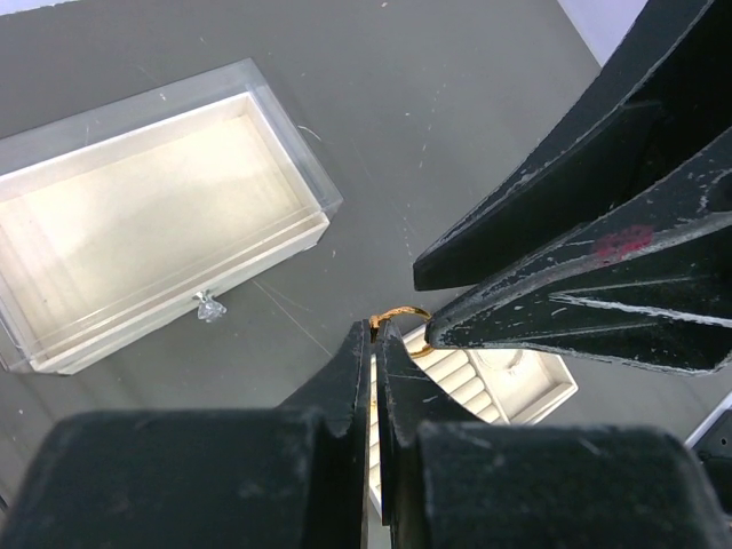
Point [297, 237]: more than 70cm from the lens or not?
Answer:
no
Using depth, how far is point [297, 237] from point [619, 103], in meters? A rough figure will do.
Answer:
0.28m or so.
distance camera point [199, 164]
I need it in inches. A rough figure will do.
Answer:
Its depth is about 15in.
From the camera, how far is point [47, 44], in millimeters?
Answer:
The camera is 401mm from point [47, 44].
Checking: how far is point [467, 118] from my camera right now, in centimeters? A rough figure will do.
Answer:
It's roughly 52cm from the lens.
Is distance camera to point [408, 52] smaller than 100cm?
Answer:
yes
